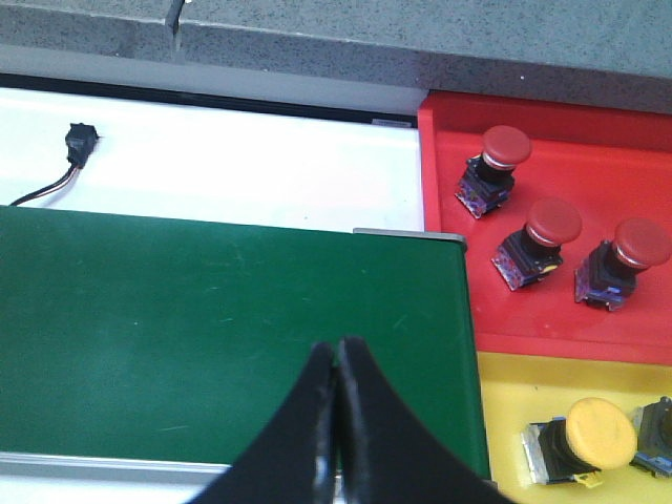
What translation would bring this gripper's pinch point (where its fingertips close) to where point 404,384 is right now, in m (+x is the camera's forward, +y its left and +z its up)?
(0.180, -0.038, -0.051)

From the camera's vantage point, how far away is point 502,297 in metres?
0.41

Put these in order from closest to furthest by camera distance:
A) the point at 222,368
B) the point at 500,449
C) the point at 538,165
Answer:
the point at 222,368
the point at 500,449
the point at 538,165

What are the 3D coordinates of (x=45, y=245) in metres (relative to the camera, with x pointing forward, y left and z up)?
(0.322, 0.177, -0.003)

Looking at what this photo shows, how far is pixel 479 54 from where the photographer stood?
42.3cm

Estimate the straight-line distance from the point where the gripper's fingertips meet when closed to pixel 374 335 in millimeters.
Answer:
198

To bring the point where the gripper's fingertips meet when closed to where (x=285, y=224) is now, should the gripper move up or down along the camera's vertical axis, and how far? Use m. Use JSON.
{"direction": "up", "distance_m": 0.045}

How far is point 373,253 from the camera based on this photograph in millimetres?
341

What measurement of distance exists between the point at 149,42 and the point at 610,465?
1.420 ft

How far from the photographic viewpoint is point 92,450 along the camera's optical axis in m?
0.26

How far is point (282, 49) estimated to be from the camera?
1.396ft

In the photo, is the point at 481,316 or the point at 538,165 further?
the point at 538,165

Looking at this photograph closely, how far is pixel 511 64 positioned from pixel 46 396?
403 millimetres

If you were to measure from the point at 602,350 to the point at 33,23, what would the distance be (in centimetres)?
49.4

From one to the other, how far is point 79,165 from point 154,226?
0.15m

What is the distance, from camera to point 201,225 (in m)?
0.34

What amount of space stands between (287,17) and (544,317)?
1.032 ft

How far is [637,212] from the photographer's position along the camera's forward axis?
466 mm

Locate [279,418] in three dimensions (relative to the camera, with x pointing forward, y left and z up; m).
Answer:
(0.081, 0.008, -0.028)

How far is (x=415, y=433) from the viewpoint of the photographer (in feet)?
0.25

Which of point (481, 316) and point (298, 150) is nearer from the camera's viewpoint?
point (481, 316)

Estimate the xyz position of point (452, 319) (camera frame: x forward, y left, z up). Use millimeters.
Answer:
(321, -74, -50)

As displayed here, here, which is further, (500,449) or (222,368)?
(500,449)

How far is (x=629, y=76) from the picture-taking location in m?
0.43

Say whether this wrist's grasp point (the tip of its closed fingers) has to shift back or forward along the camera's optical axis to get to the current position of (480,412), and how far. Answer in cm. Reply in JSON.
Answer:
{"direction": "forward", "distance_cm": 17.7}

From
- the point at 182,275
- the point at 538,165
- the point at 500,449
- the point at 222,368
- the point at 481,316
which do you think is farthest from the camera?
the point at 538,165

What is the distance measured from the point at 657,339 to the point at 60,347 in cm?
41.3
